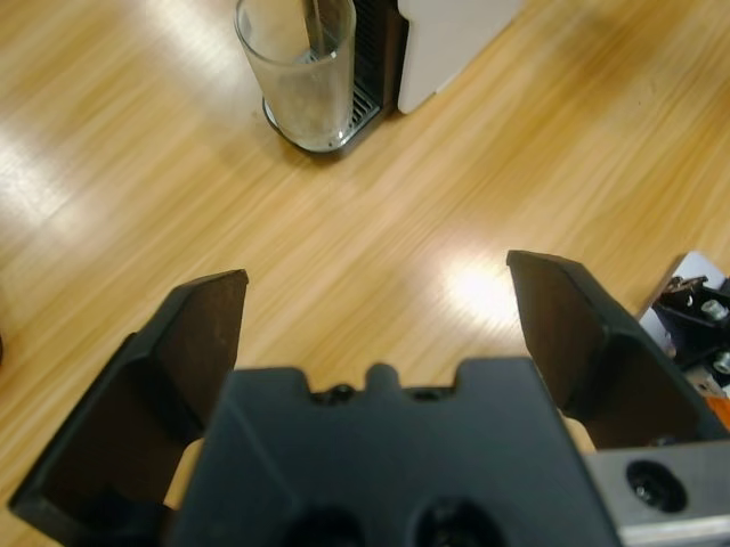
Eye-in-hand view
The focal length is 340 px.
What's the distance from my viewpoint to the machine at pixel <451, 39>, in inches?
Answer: 10.4 in.
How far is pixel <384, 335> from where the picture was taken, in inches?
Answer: 11.0 in.
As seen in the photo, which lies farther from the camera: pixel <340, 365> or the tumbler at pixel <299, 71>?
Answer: Pixel <340, 365>.
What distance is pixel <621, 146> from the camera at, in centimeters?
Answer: 31.9 cm.
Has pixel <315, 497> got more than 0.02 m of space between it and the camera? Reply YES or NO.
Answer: YES.
